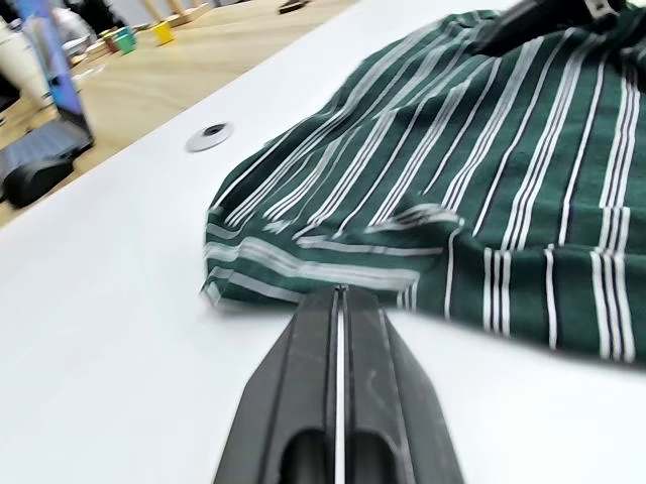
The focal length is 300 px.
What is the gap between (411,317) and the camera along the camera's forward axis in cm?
14.7

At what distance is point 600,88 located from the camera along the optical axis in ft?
0.680

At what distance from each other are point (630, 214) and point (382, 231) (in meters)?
0.115

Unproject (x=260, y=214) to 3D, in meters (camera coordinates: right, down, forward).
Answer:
(-0.050, -0.035, 0.223)

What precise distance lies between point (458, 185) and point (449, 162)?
0.087 ft

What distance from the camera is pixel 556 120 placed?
20.1 cm

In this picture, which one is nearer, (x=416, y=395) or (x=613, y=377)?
(x=416, y=395)

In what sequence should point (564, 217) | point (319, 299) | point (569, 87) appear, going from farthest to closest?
point (569, 87), point (564, 217), point (319, 299)

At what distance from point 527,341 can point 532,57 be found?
230mm

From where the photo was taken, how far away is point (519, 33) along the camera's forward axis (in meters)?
0.257

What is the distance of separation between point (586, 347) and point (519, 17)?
0.915 feet

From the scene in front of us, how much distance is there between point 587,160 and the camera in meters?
0.173

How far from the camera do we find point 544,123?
20.2 cm

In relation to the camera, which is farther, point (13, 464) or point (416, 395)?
point (13, 464)

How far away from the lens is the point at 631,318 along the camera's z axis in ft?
0.382

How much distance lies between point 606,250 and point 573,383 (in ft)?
0.202

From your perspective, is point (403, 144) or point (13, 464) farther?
point (403, 144)

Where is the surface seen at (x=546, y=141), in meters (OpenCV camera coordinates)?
(0.135, -0.075, 0.191)

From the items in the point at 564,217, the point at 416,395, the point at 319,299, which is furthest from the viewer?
the point at 564,217

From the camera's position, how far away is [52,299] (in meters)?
0.232

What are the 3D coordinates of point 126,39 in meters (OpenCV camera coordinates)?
(-0.638, -0.699, 0.952)

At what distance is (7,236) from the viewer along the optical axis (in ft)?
1.050

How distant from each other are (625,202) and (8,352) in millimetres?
385
